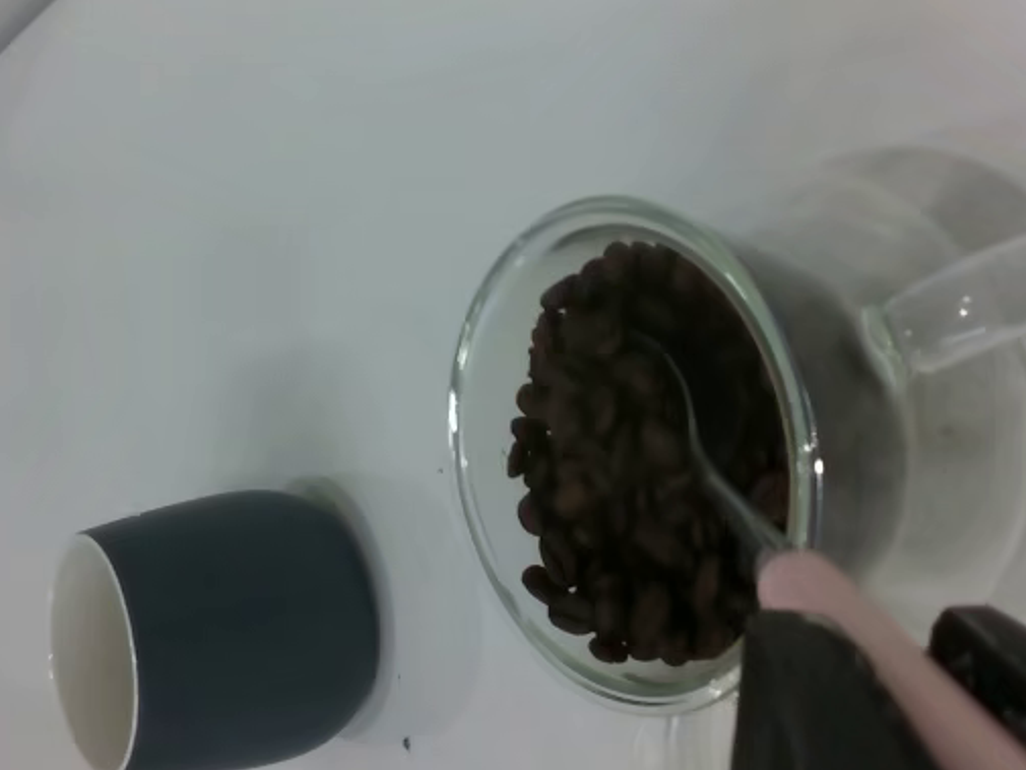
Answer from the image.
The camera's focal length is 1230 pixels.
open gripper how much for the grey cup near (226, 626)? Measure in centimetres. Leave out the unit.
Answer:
11.5
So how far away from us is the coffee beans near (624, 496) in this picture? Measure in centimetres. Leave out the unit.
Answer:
22.4
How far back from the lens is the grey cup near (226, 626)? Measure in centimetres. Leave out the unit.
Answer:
38.3
